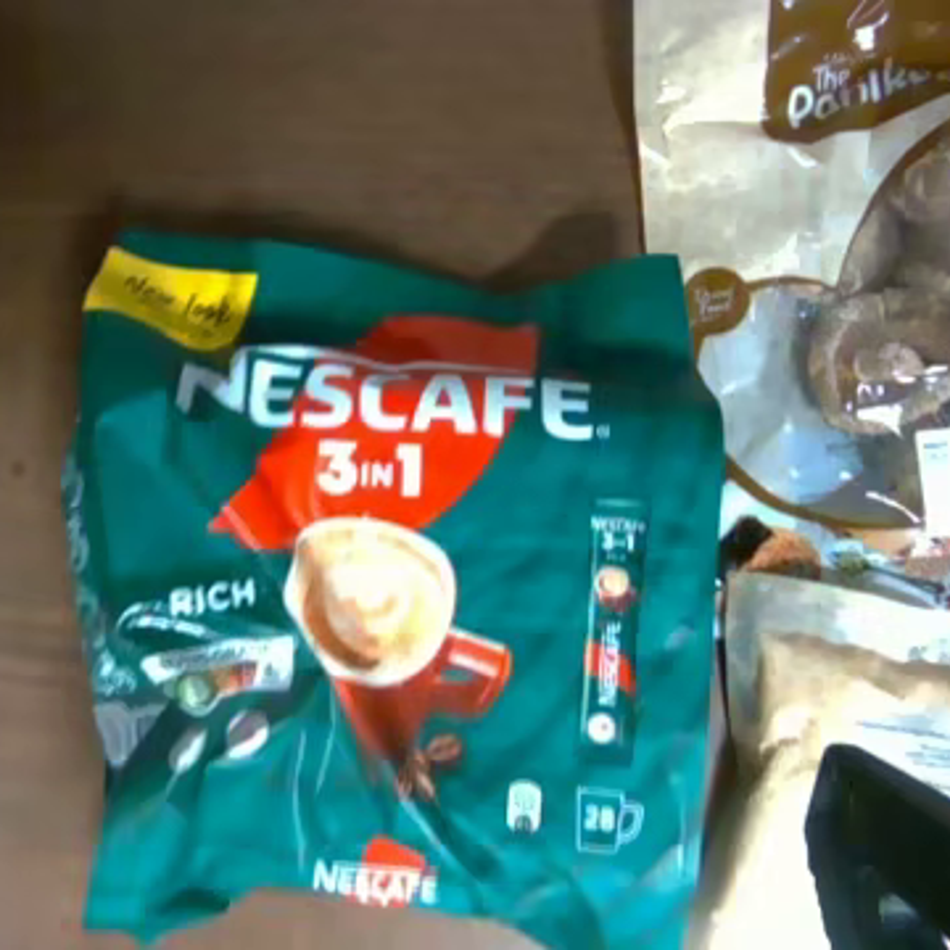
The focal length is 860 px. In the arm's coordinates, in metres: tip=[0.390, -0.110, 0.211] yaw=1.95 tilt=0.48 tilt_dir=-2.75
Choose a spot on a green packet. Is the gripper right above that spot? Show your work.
Green packet: at (394, 465)
Where the gripper would land: (397, 620)
Offset right in the image ~ 0.000 m
Offset up in the image ~ 0.045 m
Image right, in the arm's axes = (cos(yaw), sin(yaw)) = (cos(1.95), sin(1.95)) = (-0.370, 0.929)
Image up, in the arm's axes = (-sin(yaw), cos(yaw)) = (-0.929, -0.370)
Move = offset right * image right + offset up * image up = 0.000 * (-0.370, 0.929) + 0.045 * (-0.929, -0.370) = (-0.042, -0.017) m
Goal = tip + move = (0.390, -0.110) + (-0.042, -0.017) = (0.348, -0.127) m
Length of the move = sqrt((-0.042)**2 + (-0.017)**2) = 0.045 m
Lined up (within 0.02 m)? 0.045 >= 0.02, so no
